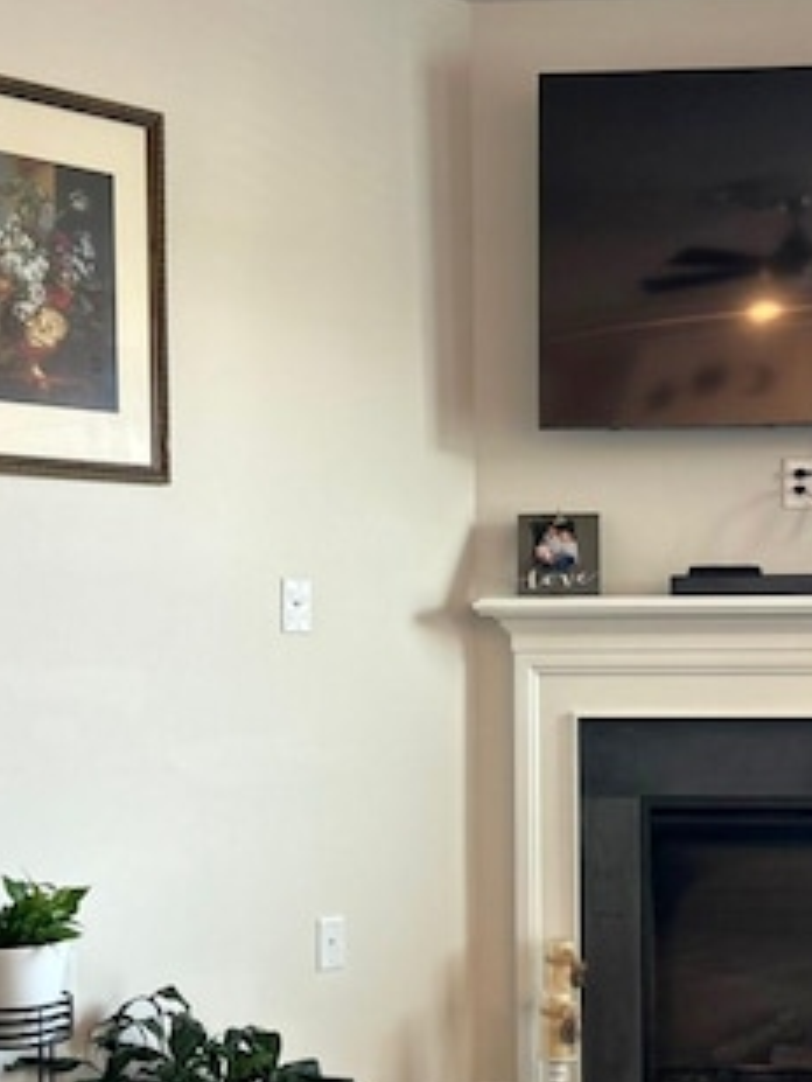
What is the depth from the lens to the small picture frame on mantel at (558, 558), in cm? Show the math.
Opposite edges: (516, 553), (600, 553)
Actual span across the view ~ 18.6 cm
Apparent span = 600 - 516 = 84 px
Focal length ~ 1700 px
Distance from the camera = focal length * actual span / apparent span = 1700 * 18.6 / 84 = 376.4 cm
